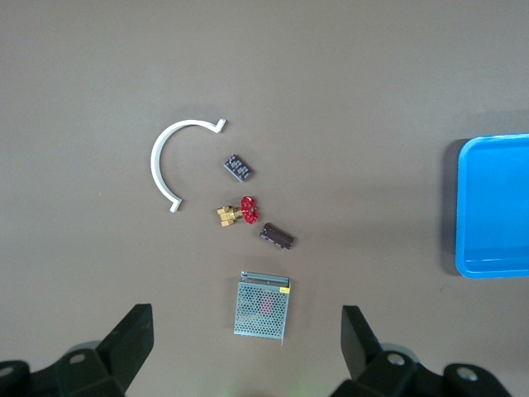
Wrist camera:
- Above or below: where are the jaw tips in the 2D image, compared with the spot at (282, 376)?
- above
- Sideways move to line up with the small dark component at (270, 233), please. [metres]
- right: 0.016 metres
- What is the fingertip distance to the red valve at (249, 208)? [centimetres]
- 42.2 centimetres
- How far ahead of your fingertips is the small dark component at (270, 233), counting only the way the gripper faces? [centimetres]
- 44.4 centimetres
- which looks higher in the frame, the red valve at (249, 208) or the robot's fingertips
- the red valve at (249, 208)
